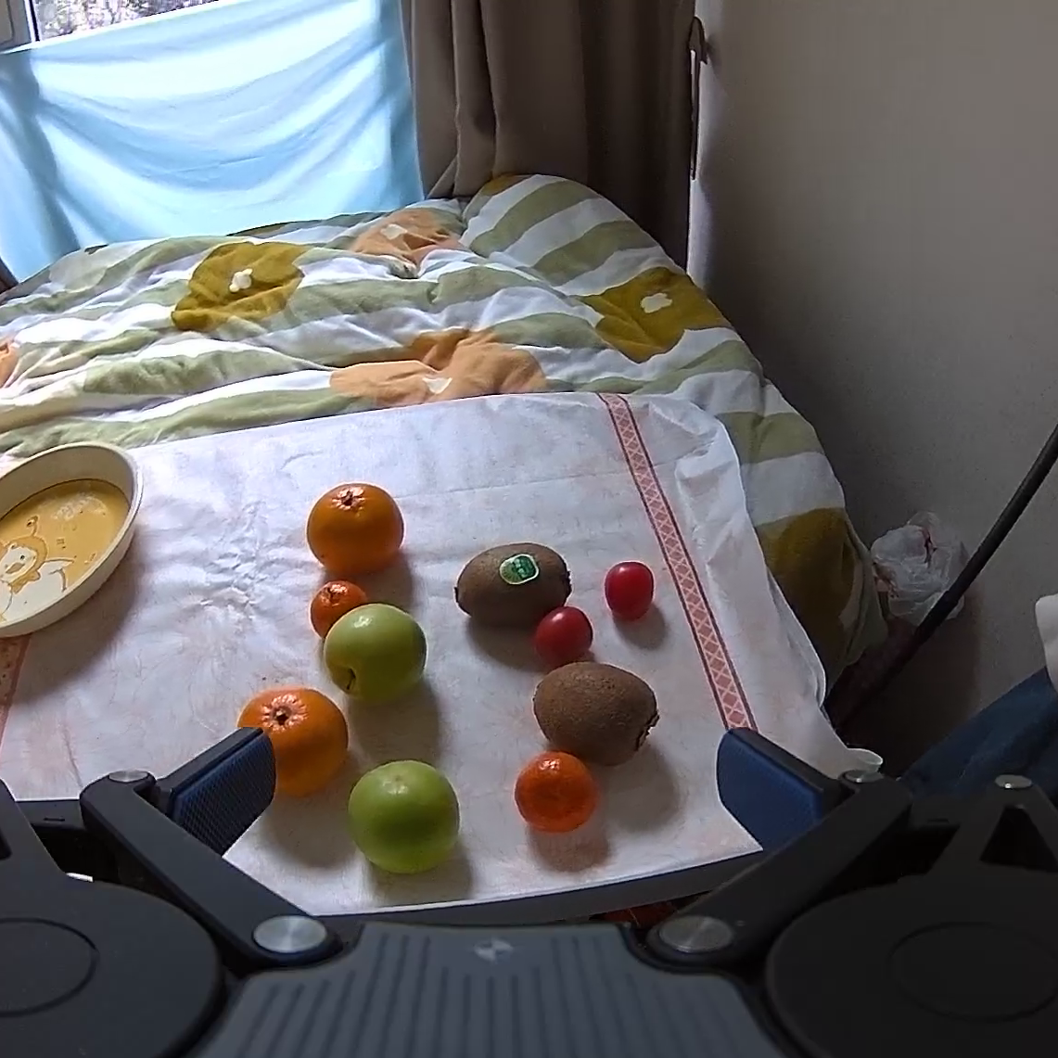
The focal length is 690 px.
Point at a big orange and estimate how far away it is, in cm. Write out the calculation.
Pixel: (302, 721)
Opposite edges: (273, 690), (327, 782)
Apparent size = √((327 - 273)² + (782 - 690)²) = 107 px
Actual size ≈ 5.4 cm
Distance = focal length · actual size / apparent size = 690 · 5.4 / 107 = 34.8 cm
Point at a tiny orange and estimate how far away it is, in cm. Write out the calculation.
Pixel: (554, 784)
Opposite edges: (519, 811), (591, 774)
Apparent size = √((591 - 519)² + (811 - 774)²) = 81 px
Actual size ≈ 3.8 cm
Distance = focal length · actual size / apparent size = 690 · 3.8 / 81 = 32.4 cm
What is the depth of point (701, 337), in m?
0.877
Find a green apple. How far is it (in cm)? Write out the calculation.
Pixel: (375, 646)
Opposite edges: (324, 652), (426, 652)
Apparent size = 426 - 324 = 102 px
Actual size ≈ 5.4 cm
Distance = focal length · actual size / apparent size = 690 · 5.4 / 102 = 36.5 cm
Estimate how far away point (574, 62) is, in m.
1.099
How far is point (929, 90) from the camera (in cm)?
58.2
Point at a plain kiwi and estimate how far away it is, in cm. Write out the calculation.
Pixel: (596, 713)
Opposite edges: (537, 687), (647, 733)
Apparent size = √((647 - 537)² + (733 - 687)²) = 119 px
Actual size ≈ 6.1 cm
Distance = focal length · actual size / apparent size = 690 · 6.1 / 119 = 35.4 cm
